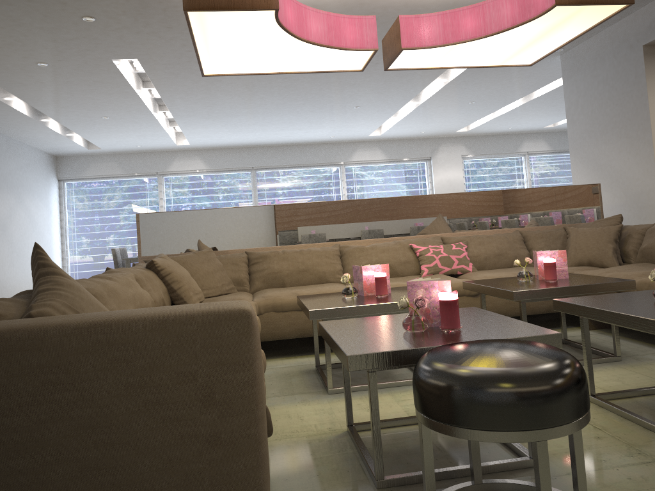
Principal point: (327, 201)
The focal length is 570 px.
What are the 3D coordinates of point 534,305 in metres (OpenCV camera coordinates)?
(1.36, 0.69, 3.71)

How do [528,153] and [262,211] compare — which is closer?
[262,211]

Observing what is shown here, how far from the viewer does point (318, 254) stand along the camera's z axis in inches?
161

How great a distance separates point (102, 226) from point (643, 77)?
9.04m

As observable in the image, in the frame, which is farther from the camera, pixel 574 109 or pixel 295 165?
pixel 295 165

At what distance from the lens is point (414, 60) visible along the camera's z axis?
3.91 meters

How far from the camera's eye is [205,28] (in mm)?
3042

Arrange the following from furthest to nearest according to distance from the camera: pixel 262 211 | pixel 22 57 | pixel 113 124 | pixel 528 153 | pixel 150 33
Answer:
pixel 528 153 > pixel 113 124 > pixel 22 57 > pixel 150 33 > pixel 262 211

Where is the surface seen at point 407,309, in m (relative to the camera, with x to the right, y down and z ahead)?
(0.38, 0.51, 2.67)

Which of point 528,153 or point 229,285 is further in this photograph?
point 528,153

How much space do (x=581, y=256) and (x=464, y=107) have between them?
16.5 ft

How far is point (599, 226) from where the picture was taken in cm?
411

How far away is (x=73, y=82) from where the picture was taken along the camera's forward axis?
5.86 meters

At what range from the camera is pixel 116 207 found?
1057cm

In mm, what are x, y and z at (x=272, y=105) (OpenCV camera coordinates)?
(-729, -1271, 7543)

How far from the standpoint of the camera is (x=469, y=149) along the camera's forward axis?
11437 millimetres

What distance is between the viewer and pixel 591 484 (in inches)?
63.0

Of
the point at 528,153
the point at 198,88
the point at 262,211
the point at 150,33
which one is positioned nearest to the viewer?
the point at 262,211

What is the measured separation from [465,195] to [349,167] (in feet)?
22.0

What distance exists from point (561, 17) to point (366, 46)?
1158 millimetres

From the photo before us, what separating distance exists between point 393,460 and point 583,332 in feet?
3.27

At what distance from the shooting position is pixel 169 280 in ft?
10.1

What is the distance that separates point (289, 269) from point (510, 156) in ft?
28.9
